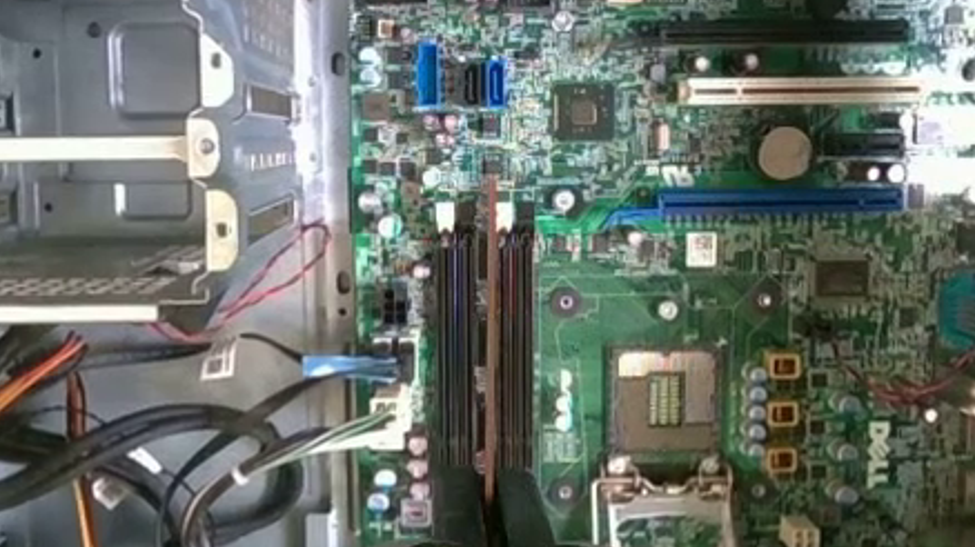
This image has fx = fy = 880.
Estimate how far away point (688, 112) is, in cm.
32.7
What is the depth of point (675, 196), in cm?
32.2
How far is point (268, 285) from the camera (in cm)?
34.7
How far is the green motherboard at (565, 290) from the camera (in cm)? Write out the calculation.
True size ≈ 22.5 cm
Opposite edges: (359, 290), (944, 290)
Size in the image = 944 - 359 = 585 px
Depth = focal length · true size / size in the image = 880 · 22.5 / 585 = 33.8 cm
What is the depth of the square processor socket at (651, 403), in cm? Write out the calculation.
True size ≈ 4.1 cm
Opposite edges: (608, 403), (715, 403)
Size in the image = 715 - 608 = 107 px
Depth = focal length · true size / size in the image = 880 · 4.1 / 107 = 33.7 cm
